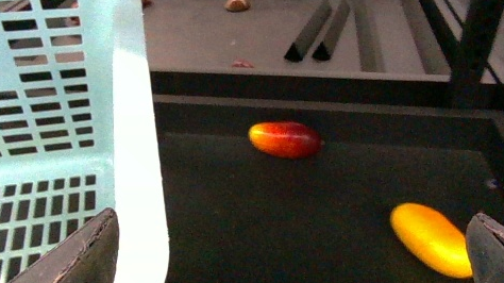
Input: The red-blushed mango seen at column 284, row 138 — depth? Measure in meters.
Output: About 0.726m.
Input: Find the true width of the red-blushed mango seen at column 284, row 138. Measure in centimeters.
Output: About 6.4cm.
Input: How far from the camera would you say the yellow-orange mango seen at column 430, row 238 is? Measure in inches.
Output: About 20.9in.
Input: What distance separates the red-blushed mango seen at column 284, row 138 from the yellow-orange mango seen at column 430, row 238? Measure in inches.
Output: About 11.3in.
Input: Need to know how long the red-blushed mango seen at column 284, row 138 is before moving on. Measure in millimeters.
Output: About 126mm.
